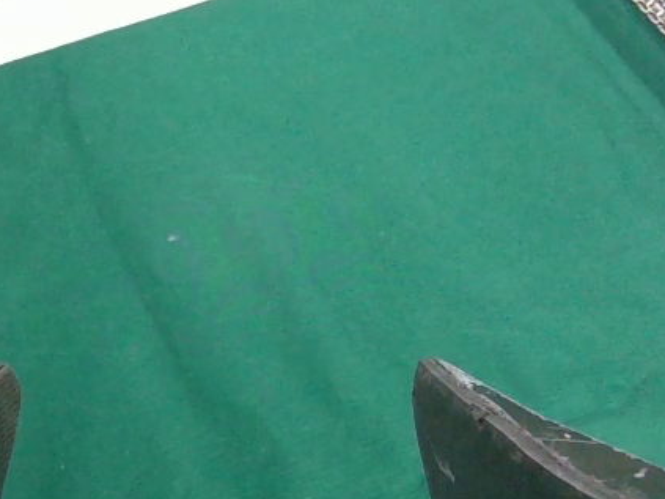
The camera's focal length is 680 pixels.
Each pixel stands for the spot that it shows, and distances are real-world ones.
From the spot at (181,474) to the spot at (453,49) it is 12 in.
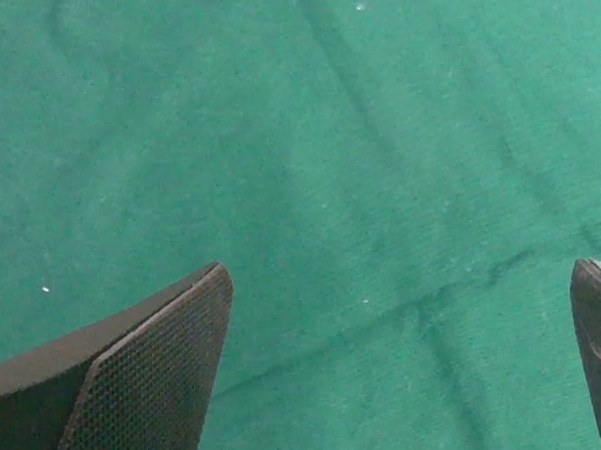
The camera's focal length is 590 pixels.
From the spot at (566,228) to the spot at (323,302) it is 5 in.
